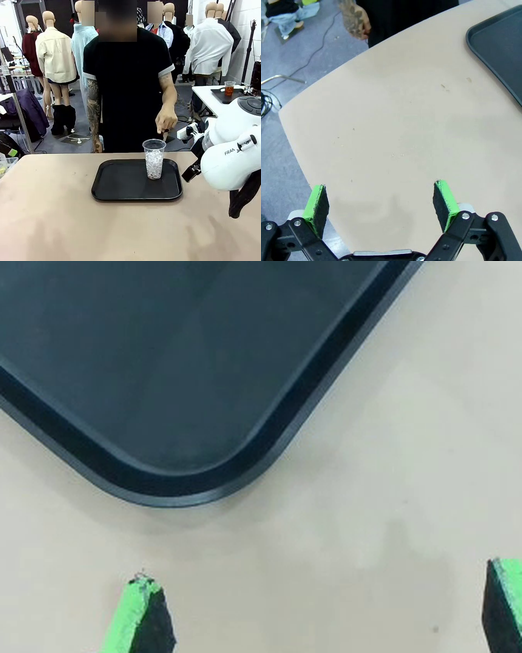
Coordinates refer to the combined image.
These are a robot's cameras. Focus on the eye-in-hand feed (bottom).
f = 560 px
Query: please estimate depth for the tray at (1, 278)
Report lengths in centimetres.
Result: The z-distance from the camera to the tray at (1, 278) is 24.6 centimetres.
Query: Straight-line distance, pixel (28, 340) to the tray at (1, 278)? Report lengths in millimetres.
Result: Measured point to point, pixel (28, 340) and the tray at (1, 278) are 38 millimetres apart.
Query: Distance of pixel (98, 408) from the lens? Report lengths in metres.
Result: Relative to the camera, pixel (98, 408) sits at a depth of 0.243 metres.
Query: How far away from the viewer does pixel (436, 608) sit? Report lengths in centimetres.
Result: The z-distance from the camera to pixel (436, 608) is 24.2 centimetres.
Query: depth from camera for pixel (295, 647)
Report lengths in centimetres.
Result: Pixel (295, 647) appears at a camera distance of 23.8 centimetres.
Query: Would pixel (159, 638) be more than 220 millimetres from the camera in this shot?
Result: no
